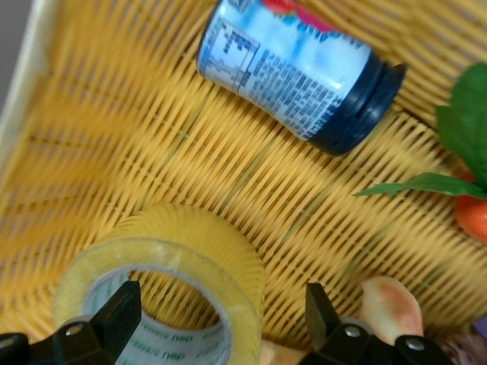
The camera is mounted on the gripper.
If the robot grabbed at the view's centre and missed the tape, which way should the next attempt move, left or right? left
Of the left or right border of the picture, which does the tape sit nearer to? left
